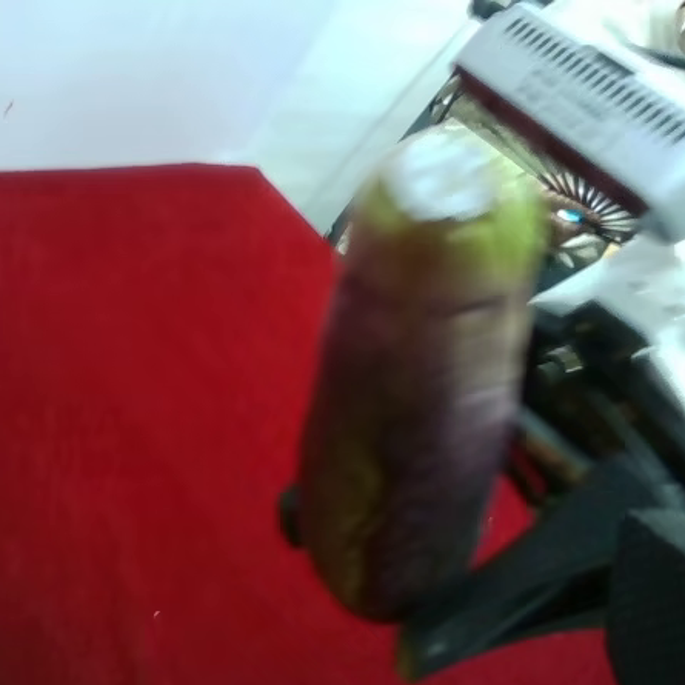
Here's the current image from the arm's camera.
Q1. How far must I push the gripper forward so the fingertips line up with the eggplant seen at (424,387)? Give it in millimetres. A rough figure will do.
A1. 42 millimetres

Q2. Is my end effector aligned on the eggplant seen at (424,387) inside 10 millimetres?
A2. no

